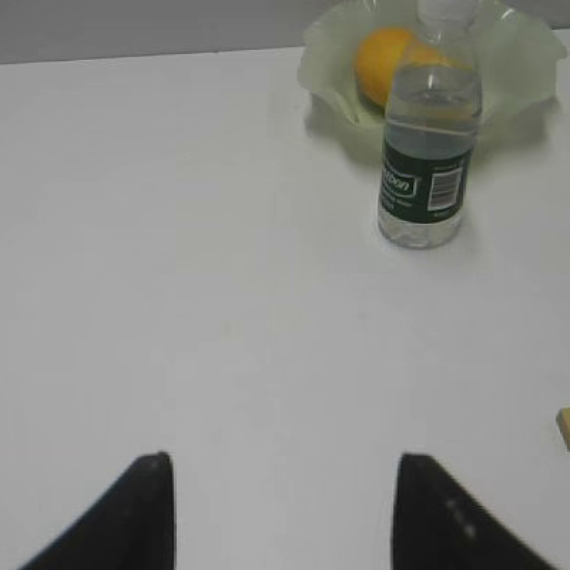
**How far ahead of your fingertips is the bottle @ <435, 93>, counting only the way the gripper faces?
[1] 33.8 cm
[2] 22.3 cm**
1

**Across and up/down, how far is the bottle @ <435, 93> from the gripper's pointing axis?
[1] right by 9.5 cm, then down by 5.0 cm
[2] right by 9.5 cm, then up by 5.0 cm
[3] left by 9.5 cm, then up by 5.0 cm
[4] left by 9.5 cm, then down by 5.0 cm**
2

